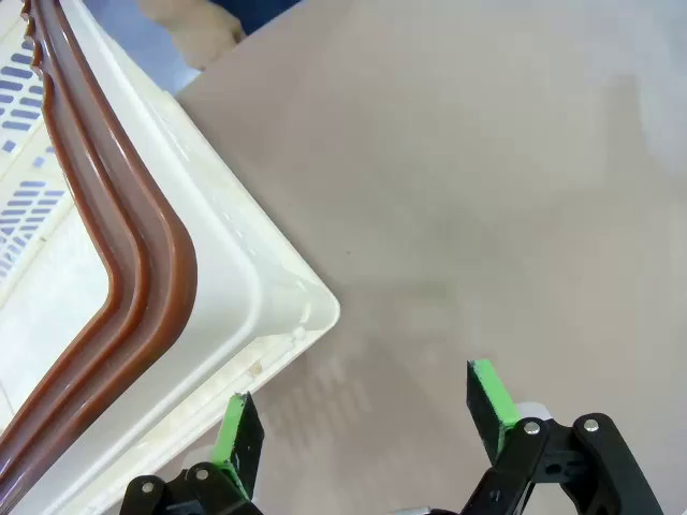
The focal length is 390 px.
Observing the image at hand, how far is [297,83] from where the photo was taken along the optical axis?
0.29 m

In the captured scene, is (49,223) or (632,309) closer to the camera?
(632,309)

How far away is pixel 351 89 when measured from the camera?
28.1 centimetres

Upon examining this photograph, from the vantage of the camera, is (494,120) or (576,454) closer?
(576,454)

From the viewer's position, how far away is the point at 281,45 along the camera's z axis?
291 mm

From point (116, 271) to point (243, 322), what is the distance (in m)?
0.04

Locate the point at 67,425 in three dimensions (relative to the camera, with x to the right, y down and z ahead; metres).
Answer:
(-0.069, 0.036, 0.071)

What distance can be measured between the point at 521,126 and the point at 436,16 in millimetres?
127

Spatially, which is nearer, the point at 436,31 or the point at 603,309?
the point at 603,309

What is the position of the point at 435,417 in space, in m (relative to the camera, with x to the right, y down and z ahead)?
(0.057, 0.095, 0.247)

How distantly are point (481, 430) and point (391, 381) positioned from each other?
0.450ft

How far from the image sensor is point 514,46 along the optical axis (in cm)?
27.1

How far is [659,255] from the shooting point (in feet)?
0.78

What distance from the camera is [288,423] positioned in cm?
25.9

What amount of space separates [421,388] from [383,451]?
5.1cm

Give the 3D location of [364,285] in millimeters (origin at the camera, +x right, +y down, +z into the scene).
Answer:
(9, 6, 264)

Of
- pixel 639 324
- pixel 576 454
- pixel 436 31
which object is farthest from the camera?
pixel 436 31

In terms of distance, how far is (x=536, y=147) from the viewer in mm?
260

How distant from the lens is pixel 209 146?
0.932 ft

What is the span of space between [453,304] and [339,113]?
0.17 meters

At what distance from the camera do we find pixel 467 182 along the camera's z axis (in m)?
0.26

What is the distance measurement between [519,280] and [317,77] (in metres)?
0.22

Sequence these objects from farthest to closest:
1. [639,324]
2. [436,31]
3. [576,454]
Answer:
[436,31] > [639,324] > [576,454]
